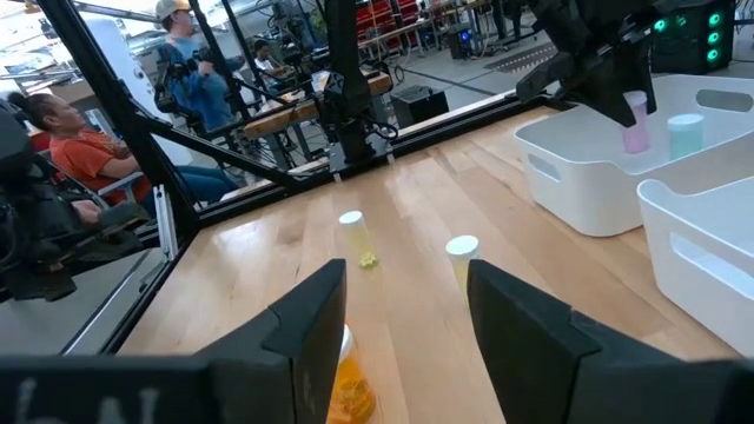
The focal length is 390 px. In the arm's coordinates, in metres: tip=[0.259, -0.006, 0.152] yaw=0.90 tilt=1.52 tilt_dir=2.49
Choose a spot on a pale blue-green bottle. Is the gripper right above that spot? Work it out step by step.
Pale blue-green bottle: at (685, 134)
Where the gripper would land: below the picture
Error right in the picture ≈ 0.246 m
Error up in the picture ≈ 0.249 m
Picture right, in the arm's axes = (cos(yaw), sin(yaw)) = (cos(0.90), sin(0.90)) = (0.622, 0.783)
Picture up, in the arm's axes = (-sin(yaw), cos(yaw)) = (-0.783, 0.622)
Move = error right × picture right + error up × picture up = 0.246 × (0.622, 0.783) + 0.249 × (-0.783, 0.622) = (-0.042, 0.347) m
Target = tip + move = (0.259, -0.006) + (-0.042, 0.347) = (0.217, 0.341) m
Length of the move = √((-0.042)² + 0.347²) = 0.350 m
Lined up (within 0.02 m)? 0.350 ≥ 0.02, so no
